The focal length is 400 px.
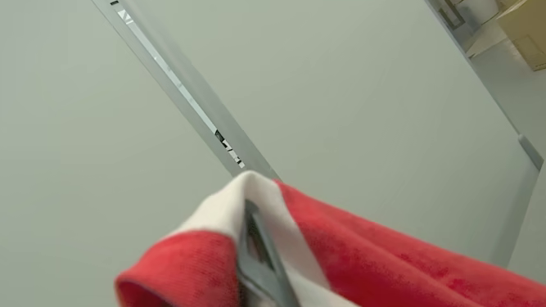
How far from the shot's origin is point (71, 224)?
52.6 centimetres

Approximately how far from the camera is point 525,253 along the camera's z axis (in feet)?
2.42

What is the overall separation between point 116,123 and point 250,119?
250 mm

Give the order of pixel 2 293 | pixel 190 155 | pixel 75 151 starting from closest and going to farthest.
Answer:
pixel 2 293 → pixel 75 151 → pixel 190 155

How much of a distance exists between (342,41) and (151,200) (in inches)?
23.42

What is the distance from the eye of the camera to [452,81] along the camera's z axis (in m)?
1.20

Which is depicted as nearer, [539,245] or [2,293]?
[2,293]

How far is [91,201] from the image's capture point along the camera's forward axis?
0.55 m

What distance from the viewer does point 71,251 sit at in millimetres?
515

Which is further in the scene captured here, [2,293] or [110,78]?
[110,78]

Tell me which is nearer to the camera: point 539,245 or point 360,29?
point 539,245

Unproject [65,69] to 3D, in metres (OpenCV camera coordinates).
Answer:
(-0.311, -0.129, 0.591)

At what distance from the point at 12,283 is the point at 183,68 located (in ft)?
1.43

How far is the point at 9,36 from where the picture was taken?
1.821 feet

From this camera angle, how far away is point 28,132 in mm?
531

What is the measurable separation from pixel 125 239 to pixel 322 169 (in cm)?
42.5

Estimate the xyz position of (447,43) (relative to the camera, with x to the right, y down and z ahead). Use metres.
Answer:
(0.479, -0.299, 1.233)

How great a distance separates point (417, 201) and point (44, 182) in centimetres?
79.4

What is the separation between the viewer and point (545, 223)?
0.77m

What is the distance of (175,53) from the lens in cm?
70.3

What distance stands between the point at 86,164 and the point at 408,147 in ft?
2.42

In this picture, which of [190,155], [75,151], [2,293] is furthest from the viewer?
[190,155]

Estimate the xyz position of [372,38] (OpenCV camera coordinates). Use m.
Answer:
(0.233, -0.272, 1.049)
